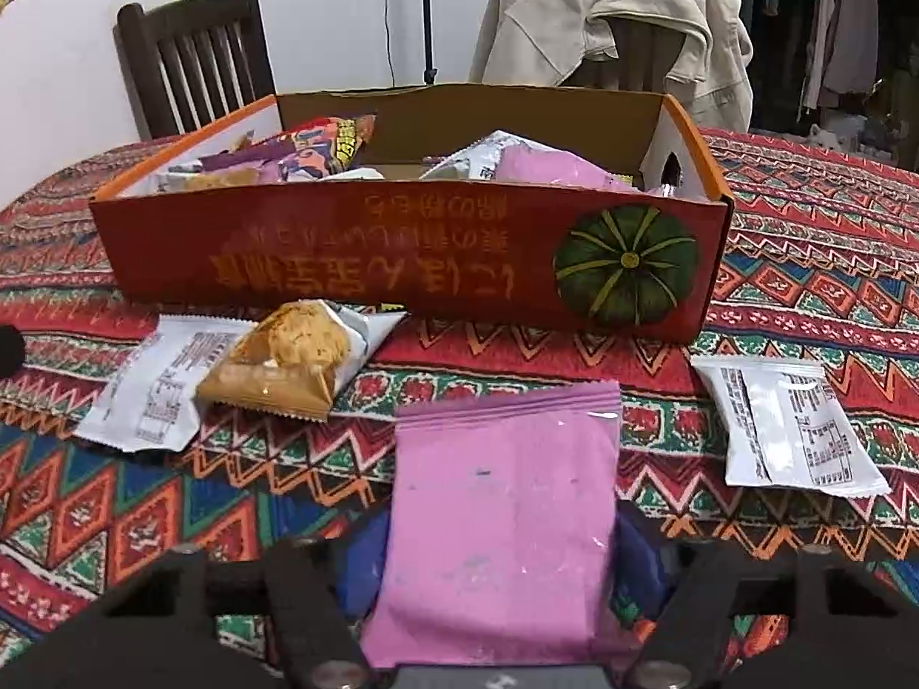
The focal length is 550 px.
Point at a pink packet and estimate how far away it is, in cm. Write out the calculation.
Pixel: (503, 506)
Edge pixels: (391, 521), (612, 528)
Apparent size = √((612 − 391)² + (528 − 521)²) = 221 px
True size ≈ 5.3 cm
Distance from the camera = focal length × true size ÷ apparent size = 550 × 5.3 ÷ 221 = 13.2 cm
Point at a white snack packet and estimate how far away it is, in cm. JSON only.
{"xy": [146, 406], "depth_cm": 19.0}
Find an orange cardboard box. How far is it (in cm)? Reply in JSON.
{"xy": [544, 256], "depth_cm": 21.8}
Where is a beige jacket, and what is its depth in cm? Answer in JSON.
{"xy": [548, 12], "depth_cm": 89.3}
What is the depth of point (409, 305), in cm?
24.7
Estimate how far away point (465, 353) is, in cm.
23.2
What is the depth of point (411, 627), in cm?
11.2
